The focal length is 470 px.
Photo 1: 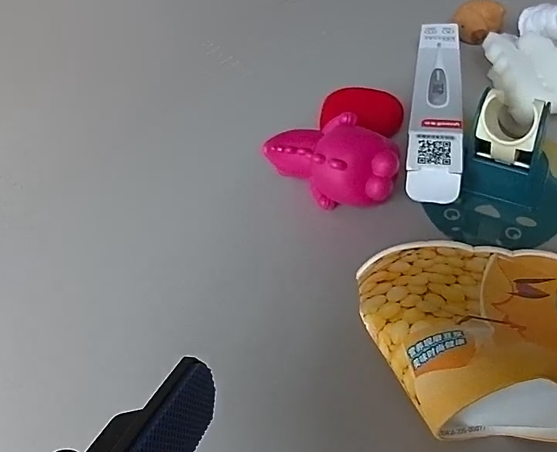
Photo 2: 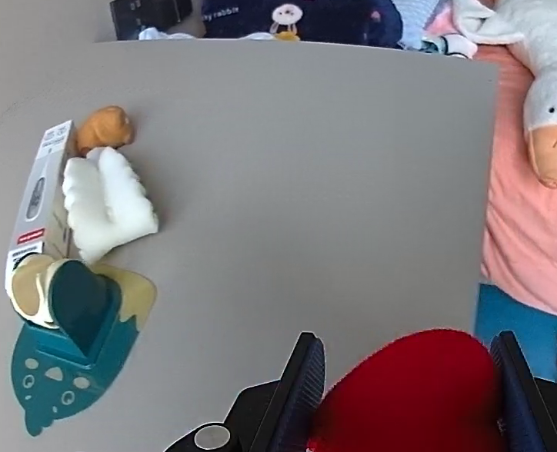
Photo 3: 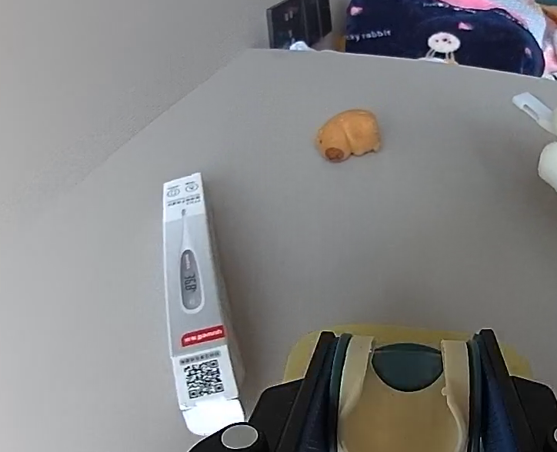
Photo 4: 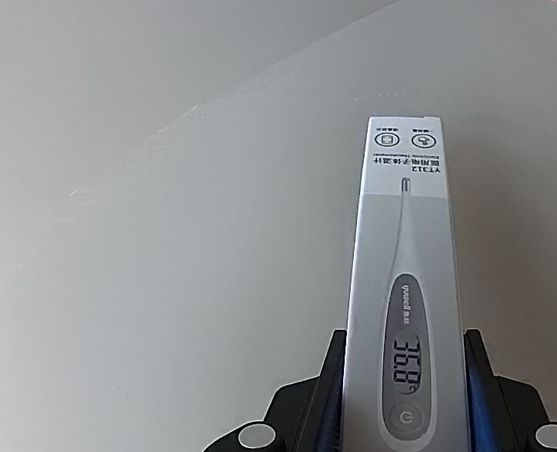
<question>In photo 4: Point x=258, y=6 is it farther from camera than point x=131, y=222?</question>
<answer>yes</answer>
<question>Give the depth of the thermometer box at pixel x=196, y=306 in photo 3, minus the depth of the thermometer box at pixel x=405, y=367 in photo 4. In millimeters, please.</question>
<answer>124</answer>
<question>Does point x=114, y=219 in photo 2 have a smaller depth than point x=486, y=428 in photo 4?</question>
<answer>no</answer>
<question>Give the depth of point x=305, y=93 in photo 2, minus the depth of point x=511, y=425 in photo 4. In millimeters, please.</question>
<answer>301</answer>
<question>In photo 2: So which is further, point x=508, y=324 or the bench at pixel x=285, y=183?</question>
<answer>point x=508, y=324</answer>
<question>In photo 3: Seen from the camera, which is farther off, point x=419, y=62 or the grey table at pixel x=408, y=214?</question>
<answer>point x=419, y=62</answer>
